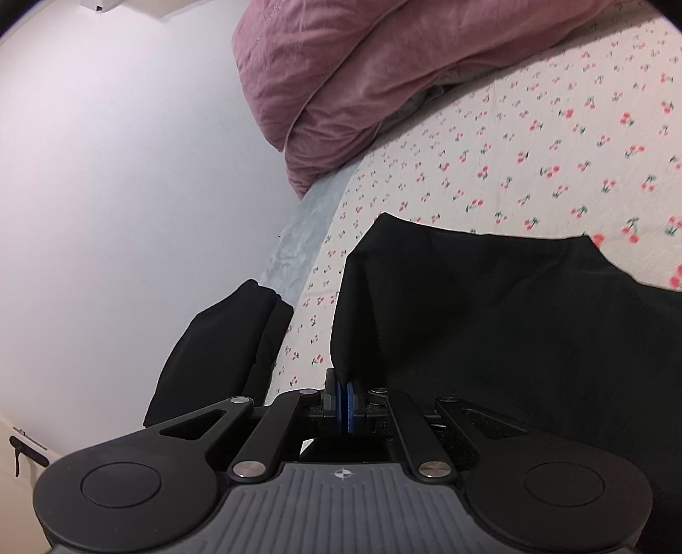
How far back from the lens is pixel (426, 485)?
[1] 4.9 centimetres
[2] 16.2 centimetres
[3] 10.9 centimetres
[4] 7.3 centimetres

1

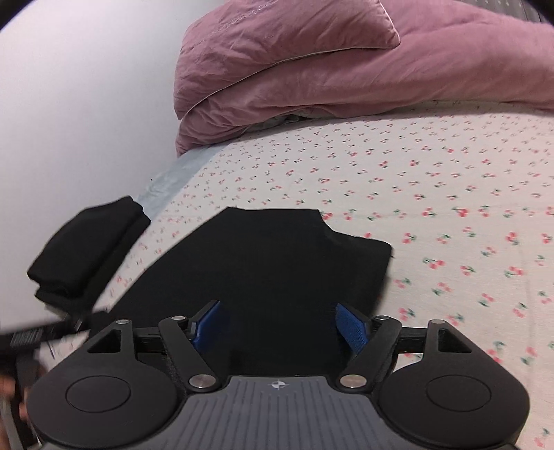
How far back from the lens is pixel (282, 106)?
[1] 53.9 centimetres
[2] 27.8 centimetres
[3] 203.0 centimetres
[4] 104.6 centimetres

1

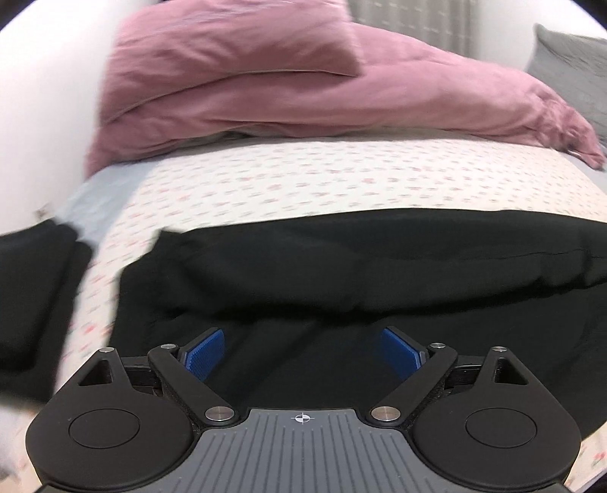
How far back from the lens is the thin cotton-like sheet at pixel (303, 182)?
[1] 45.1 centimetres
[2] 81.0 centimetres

1

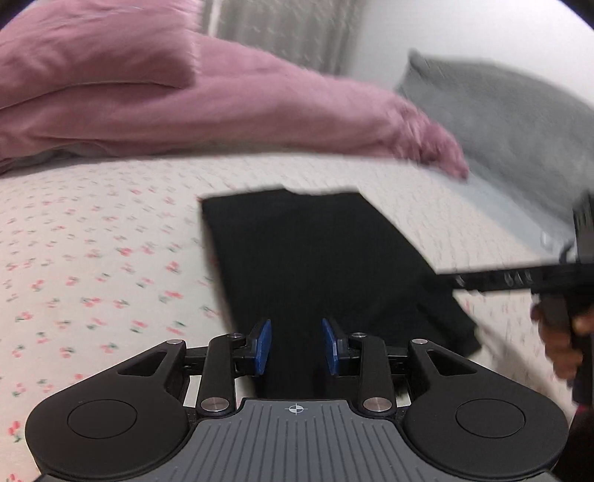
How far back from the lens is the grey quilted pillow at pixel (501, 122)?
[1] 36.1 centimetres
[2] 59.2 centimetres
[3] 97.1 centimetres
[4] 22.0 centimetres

3

